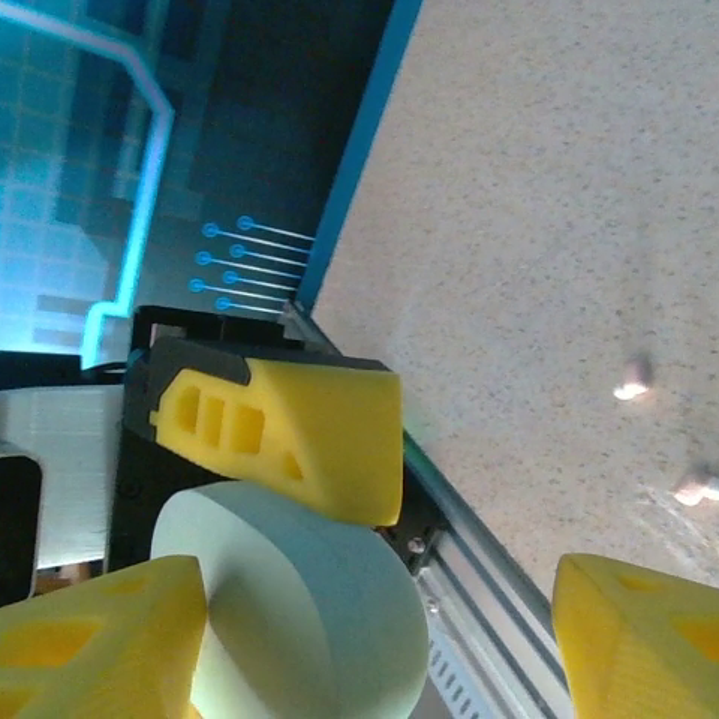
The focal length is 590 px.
Q: left or right of the gripper, the case at 300,607?
A: For the case at 300,607, it's left.
Q: Work out how far the case at 300,607 is from the camera's viewpoint.
A: It's 8.5 centimetres away.
